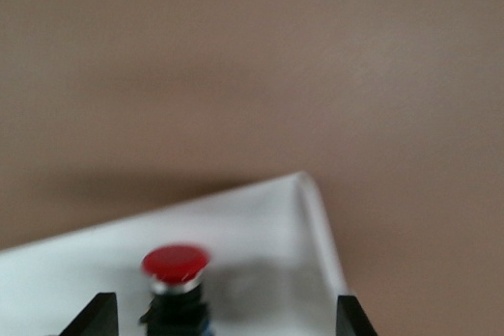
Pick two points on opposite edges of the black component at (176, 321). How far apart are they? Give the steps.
Actual span ≈ 3.8 cm
Edge pixels: (146, 328), (209, 315)
Span in the image = sqrt((209 - 146)^2 + (328 - 315)^2) = 64 px
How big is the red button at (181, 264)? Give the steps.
Actual span ≈ 3.8 cm
Edge pixels: (142, 264), (207, 264)
Span in the image = 207 - 142 = 65 px
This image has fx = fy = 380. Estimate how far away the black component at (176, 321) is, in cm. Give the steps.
Depth = focal length * actual span / span in the image = 380 * 3.8 / 64 = 22.6 cm
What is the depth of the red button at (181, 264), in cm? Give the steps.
Depth = focal length * actual span / span in the image = 380 * 3.8 / 65 = 22.2 cm
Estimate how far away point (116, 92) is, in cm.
37.8
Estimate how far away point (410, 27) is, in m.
0.345
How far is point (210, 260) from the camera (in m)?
0.242
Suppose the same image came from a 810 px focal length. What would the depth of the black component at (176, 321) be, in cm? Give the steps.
Depth = focal length * actual span / span in the image = 810 * 3.8 / 64 = 48.1 cm
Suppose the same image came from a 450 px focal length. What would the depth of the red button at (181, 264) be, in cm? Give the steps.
Depth = focal length * actual span / span in the image = 450 * 3.8 / 65 = 26.3 cm
